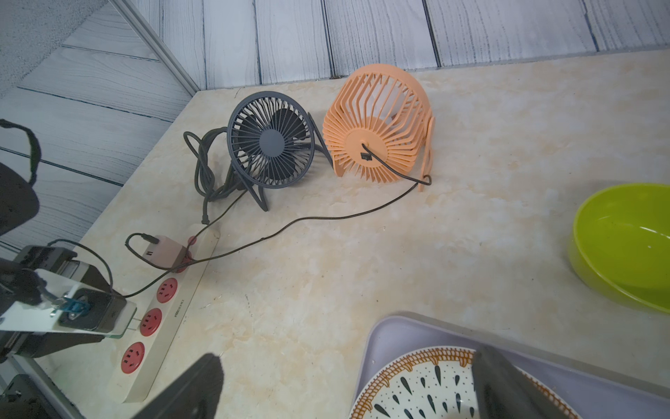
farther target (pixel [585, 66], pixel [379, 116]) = pixel [585, 66]
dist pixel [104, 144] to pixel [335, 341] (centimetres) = 73.1
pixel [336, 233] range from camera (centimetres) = 34.5
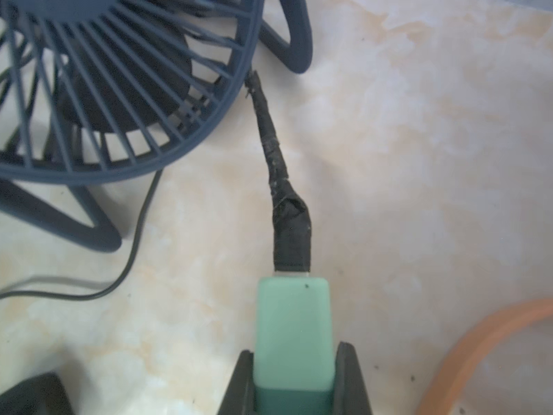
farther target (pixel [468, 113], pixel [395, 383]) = pixel [468, 113]
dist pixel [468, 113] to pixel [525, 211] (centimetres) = 5.3
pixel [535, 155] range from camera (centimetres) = 12.7
